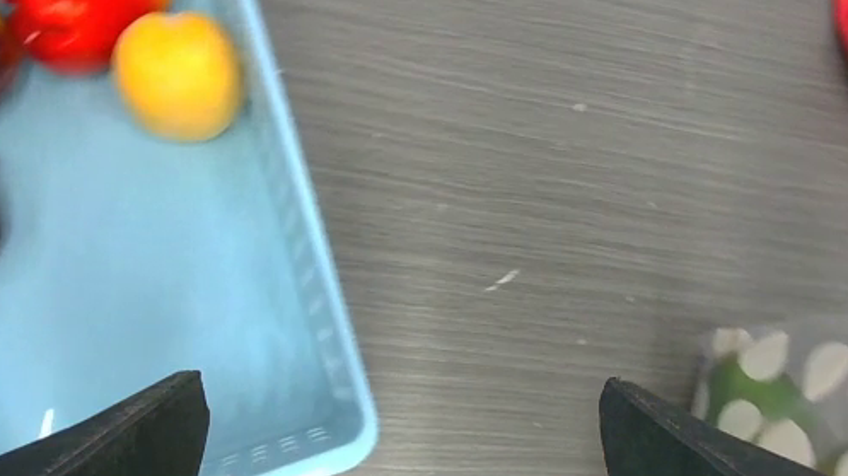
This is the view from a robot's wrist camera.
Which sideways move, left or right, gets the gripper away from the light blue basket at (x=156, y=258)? right
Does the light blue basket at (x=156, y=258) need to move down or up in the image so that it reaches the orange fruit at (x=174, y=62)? up
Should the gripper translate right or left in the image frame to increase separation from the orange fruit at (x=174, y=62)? right
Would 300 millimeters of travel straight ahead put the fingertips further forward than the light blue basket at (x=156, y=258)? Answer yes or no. yes
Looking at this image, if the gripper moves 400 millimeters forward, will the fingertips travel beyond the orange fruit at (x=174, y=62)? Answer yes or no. yes
